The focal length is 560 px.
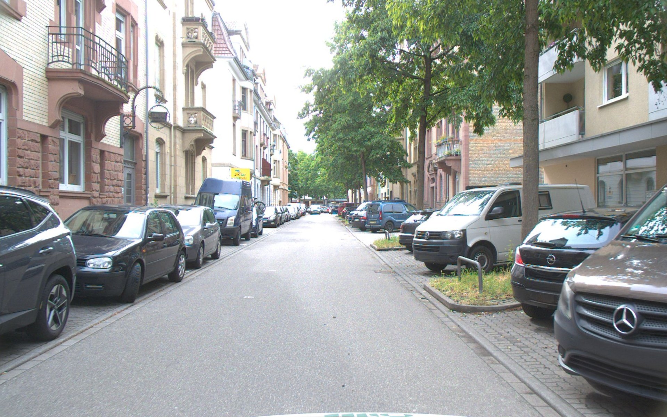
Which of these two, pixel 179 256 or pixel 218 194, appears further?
pixel 218 194

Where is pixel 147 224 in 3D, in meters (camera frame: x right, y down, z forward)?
(-3.28, 0.31, 9.59)

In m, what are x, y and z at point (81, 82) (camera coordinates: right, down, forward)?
(-6.09, -2.75, 13.27)

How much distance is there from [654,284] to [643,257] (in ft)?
1.27

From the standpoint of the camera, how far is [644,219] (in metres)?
5.19

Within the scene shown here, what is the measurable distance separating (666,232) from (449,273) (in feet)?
27.0

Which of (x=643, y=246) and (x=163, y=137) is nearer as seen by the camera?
(x=643, y=246)

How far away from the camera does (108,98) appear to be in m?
15.3

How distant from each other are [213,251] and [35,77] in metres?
5.92

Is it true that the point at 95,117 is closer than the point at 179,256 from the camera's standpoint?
No

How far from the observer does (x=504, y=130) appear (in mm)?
33811

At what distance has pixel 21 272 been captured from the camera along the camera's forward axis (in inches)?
217

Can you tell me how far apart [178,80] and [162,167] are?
3.96 m

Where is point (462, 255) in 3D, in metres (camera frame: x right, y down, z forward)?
(2.68, 1.03, 12.13)

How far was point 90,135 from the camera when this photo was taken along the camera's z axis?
15579 mm

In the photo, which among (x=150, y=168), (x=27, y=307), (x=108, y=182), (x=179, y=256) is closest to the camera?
(x=27, y=307)

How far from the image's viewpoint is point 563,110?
80.5 ft

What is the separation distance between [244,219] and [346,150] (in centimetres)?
3124

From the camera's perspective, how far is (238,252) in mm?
18798

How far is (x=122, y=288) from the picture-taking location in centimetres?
851

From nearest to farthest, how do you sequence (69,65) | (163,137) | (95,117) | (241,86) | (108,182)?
(69,65) → (95,117) → (108,182) → (163,137) → (241,86)

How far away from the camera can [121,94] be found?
15.3 meters

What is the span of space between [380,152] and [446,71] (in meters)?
32.6
